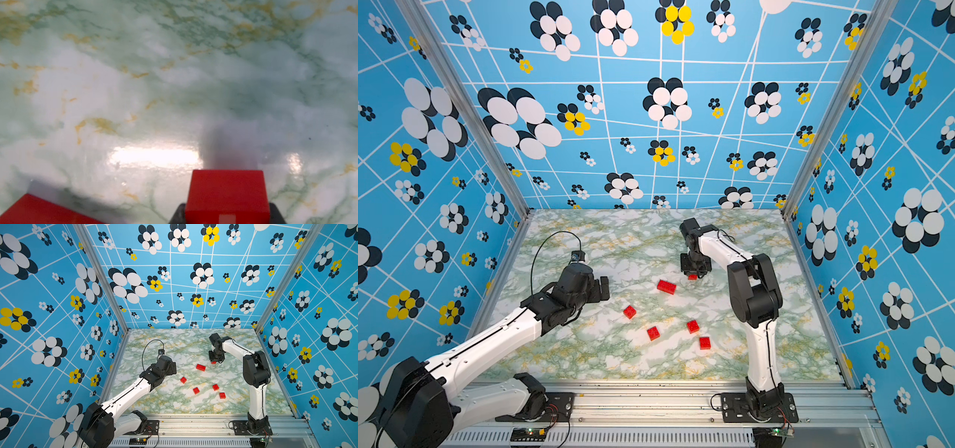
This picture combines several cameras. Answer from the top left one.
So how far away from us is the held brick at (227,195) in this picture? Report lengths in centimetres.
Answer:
Approximately 8.7 cm.
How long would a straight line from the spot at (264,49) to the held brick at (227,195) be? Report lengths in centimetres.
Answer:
Approximately 5.8 cm.
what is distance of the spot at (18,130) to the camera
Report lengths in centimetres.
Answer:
Approximately 13.4 cm.
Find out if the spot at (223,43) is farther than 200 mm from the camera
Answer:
No.
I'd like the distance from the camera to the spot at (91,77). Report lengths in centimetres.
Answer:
Approximately 11.3 cm.
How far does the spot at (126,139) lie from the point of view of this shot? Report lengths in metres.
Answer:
Approximately 0.122 m.
